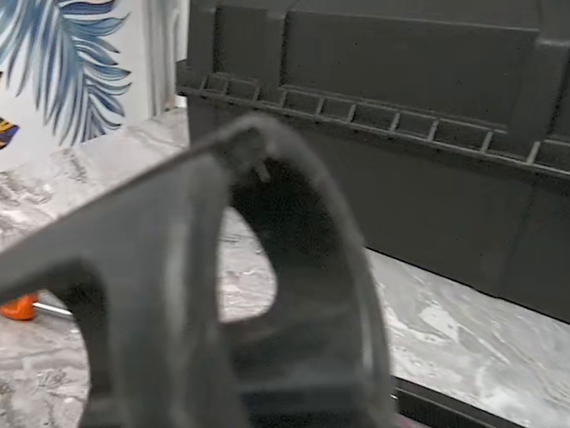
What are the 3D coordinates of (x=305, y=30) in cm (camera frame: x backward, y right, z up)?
(-45.8, 0.9, 13.0)

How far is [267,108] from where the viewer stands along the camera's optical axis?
1.604 feet

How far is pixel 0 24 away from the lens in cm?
63.0

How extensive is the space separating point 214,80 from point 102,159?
185 mm

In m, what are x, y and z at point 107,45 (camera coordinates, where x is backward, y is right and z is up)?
(-0.771, -0.252, 0.222)

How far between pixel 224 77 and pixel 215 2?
5.8cm

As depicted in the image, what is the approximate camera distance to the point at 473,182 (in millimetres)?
424

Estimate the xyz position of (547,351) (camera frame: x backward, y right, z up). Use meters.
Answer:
(-0.400, 0.155, -0.082)

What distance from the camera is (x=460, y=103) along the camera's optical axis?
0.41 metres

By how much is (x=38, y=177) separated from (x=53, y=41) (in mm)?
220

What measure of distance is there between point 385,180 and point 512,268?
10.1cm

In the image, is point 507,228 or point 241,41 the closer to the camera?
point 507,228

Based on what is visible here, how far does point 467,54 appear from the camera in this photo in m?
0.40

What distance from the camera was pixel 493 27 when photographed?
389mm

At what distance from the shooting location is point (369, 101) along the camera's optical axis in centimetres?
44.6

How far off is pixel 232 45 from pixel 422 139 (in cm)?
17.8

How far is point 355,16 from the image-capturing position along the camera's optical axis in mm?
435

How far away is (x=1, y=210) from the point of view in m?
0.50

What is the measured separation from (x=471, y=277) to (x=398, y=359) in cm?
11.0
